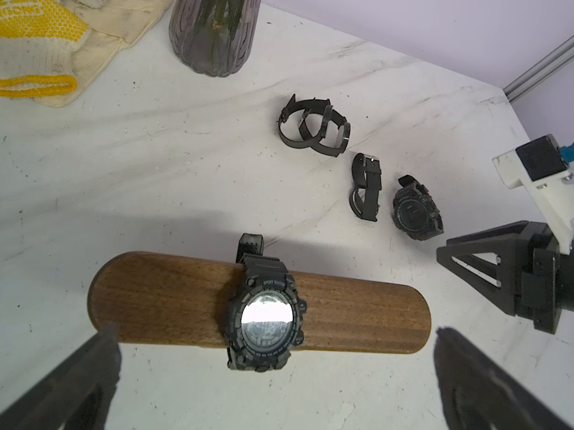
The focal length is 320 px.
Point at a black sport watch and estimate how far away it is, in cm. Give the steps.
Pixel: (265, 320)
Edges: (229, 300), (306, 308)
Apparent size = √((306 - 229)² + (308 - 300)²) = 77 px
Actual size ≈ 5.0 cm
Distance from the camera = focal length × actual size / apparent size = 320 × 5.0 / 77 = 20.8 cm
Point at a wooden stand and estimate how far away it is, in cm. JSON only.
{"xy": [164, 295], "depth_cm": 19.2}
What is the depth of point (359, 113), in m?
0.50
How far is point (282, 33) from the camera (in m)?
0.51
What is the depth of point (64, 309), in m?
0.24
